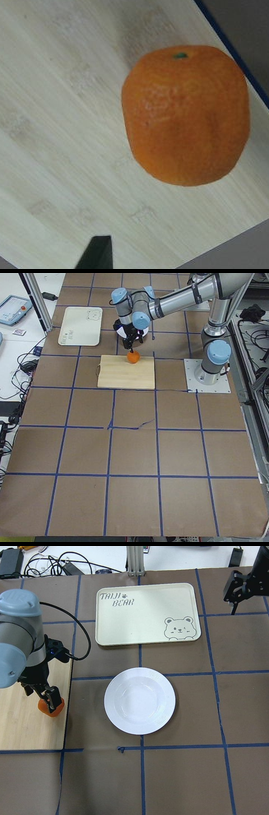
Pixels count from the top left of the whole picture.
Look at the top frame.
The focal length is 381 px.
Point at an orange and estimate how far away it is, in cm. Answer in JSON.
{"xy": [188, 116], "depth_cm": 18.5}
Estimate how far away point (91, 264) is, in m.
0.125
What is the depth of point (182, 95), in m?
0.185
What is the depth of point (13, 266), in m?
0.323
